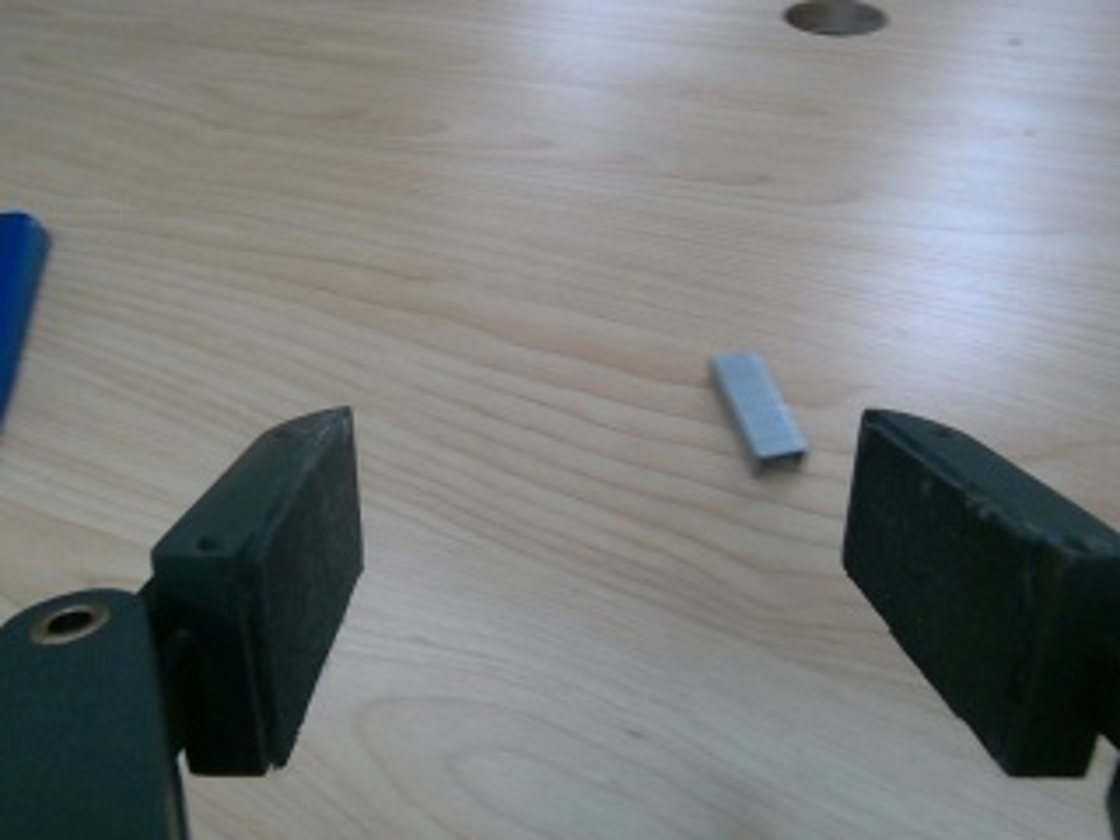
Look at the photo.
Set the gripper width for the staple strip @ x=761, y=407: how wide is it? Approximately 1.5 centimetres.
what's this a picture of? it's a view past two open, dark gripper jaws at a small strip of staples on a wooden table.
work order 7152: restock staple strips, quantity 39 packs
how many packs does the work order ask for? 39 packs
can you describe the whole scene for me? two dark gripper jaws are held open over a light wood-grain tabletop, with a small strip of silvery staples lying near the right jaw. part of a blue object pokes in at the left edge, and there's a round, dark spot at the top right. light reflects off the table on the right side.
what depth is the staple strip @ x=761, y=407 at Roughly 19.0 centimetres.
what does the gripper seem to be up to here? probably getting ready to pick up the staples
